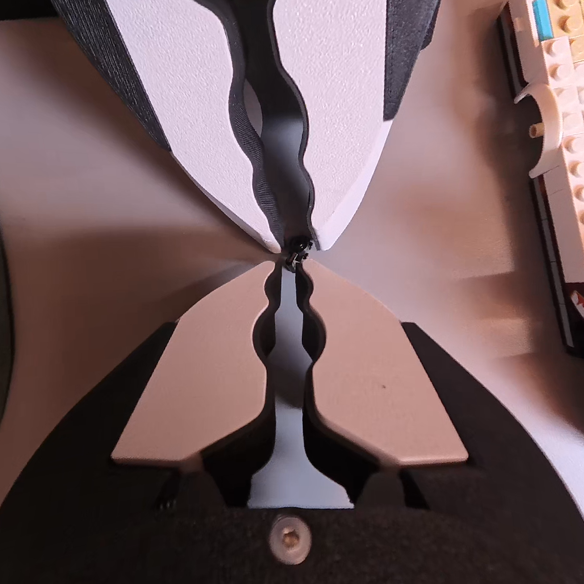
(1) How far does the camera sit from the surface at x=476, y=98?
Solution: ~14.1 centimeters
(2) Determine the distance from the surface at x=260, y=254 to the surface at x=550, y=398.
Solution: ~12.8 centimeters
(3) Who's farther from the camera here, the surface at x=157, y=378 or the surface at x=227, y=294?
Solution: the surface at x=227, y=294
(4) Is the surface at x=550, y=398 at a shallower depth than the surface at x=363, y=54? Answer yes or no.
Solution: no
(5) Estimate the camera's range to the surface at x=260, y=254.
Solution: ~15.3 centimeters
(6) Please verify whether the lens is less than 5.3 centimeters from the surface at x=378, y=146. Answer yes or no.
Solution: no
